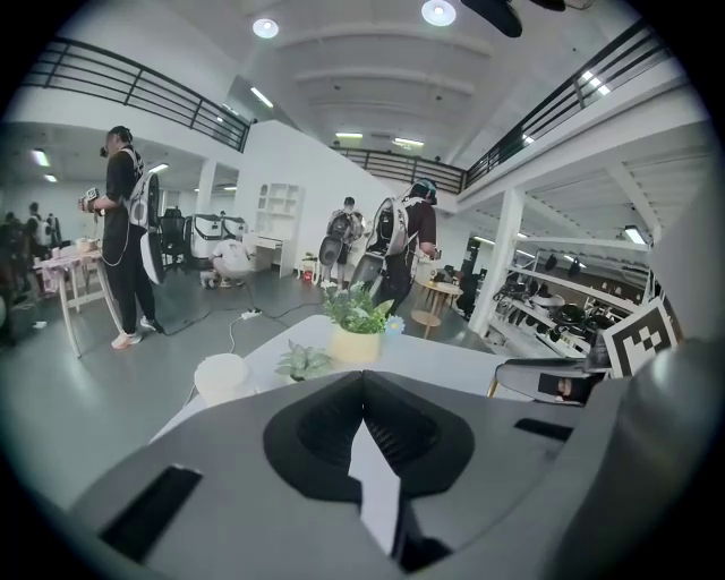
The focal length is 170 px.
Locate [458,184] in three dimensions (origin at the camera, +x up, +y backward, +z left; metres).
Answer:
(3.647, -5.087, -3.423)

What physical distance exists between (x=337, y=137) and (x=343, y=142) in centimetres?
48.6

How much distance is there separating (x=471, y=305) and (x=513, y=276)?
5.643 ft

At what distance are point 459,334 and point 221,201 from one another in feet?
32.154

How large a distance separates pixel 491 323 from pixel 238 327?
398.0 cm

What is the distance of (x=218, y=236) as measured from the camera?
3.331 metres

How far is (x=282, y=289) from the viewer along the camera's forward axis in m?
3.189

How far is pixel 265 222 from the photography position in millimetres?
3952

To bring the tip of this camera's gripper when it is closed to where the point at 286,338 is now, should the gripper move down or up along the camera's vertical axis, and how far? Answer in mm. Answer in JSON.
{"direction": "down", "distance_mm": 114}

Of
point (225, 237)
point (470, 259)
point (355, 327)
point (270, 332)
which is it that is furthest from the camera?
point (470, 259)

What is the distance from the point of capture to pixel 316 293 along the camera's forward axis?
3.272 m

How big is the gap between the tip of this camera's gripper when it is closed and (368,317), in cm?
32.3

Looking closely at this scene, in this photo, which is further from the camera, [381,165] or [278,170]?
[381,165]

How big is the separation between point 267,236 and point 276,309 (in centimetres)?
239.4

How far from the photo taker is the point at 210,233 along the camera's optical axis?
306.4 cm

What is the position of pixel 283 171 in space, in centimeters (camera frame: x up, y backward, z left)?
(300.4, -375.8, 202.7)

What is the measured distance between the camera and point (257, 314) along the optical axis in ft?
6.966

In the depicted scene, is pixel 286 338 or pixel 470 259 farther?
pixel 470 259

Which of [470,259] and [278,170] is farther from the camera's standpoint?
[470,259]

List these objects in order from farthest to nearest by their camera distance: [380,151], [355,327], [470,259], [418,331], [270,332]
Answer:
[470,259] → [380,151] → [418,331] → [270,332] → [355,327]

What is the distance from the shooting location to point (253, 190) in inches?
155.79

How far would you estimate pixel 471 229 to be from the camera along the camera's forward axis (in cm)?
638.3

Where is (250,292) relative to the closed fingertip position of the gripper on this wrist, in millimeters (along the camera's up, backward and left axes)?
(-55, -2603, 1952)

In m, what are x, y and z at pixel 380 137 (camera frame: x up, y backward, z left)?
(7.862, -7.333, -0.970)

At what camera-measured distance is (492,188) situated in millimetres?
2951

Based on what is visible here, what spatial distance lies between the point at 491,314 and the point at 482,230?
19.264ft

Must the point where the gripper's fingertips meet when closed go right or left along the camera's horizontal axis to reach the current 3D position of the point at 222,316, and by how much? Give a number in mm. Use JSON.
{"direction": "left", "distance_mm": 1810}
